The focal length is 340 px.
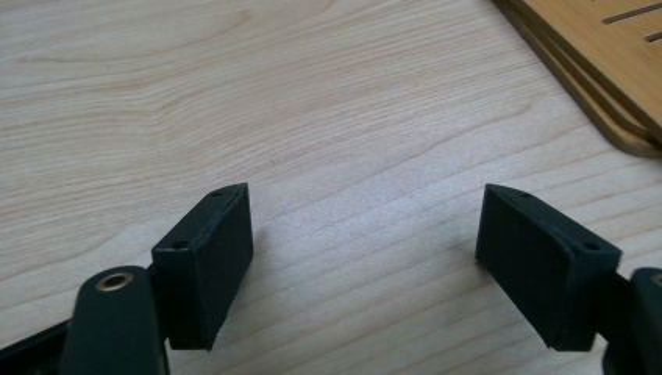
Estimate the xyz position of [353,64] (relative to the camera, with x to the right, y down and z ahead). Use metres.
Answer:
(0.010, -0.052, 0.143)

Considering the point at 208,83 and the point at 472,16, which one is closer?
the point at 208,83

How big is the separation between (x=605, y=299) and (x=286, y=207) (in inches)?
3.28

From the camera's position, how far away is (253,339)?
0.305ft

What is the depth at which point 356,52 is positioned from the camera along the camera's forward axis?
0.147 meters

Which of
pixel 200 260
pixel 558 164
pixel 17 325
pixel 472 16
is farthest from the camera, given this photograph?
pixel 472 16

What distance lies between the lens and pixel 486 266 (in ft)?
0.327

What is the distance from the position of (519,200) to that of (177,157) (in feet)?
0.356

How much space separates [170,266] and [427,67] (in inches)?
4.93

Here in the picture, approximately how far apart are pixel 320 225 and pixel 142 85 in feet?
0.312

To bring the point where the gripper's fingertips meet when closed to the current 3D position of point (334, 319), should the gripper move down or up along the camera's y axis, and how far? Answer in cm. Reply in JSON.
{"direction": "down", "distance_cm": 3.0}

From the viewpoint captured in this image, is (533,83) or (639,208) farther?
(533,83)

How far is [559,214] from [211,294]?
0.246ft

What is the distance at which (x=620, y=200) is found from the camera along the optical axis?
0.374 feet

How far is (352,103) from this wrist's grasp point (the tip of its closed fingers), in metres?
0.045

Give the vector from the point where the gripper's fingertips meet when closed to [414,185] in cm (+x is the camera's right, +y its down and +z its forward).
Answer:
(1.9, -0.8, 0.3)

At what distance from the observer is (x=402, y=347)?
9.2 centimetres

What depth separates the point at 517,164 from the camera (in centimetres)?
12.1

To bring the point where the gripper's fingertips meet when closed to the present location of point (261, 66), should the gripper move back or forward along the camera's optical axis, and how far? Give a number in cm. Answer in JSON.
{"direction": "forward", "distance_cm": 2.9}

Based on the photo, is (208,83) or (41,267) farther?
(208,83)

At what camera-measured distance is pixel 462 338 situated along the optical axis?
0.094 meters

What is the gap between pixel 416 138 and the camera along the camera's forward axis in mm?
126

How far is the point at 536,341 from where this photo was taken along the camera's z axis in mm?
93

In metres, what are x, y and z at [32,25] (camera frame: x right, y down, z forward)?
(-0.136, -0.074, 0.153)

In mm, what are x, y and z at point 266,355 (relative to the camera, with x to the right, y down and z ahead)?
(-18, 45, 91)

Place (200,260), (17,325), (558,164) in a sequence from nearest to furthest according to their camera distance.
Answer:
(200,260), (17,325), (558,164)

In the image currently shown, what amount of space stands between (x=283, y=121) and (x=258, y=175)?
0.025 meters
